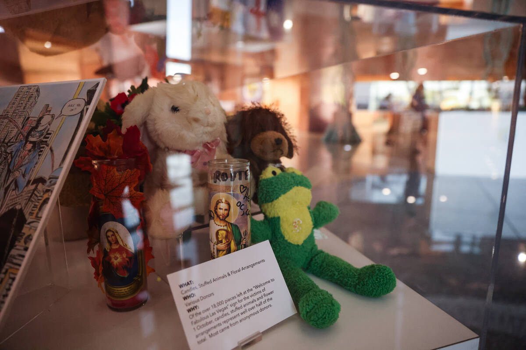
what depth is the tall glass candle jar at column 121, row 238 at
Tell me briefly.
The camera is 0.456m from the tall glass candle jar at column 121, row 238.
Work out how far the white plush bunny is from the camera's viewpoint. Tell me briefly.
I'd estimate 0.540m.
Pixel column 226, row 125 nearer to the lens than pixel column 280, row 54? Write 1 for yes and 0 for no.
1
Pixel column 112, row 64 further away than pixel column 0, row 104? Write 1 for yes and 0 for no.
1
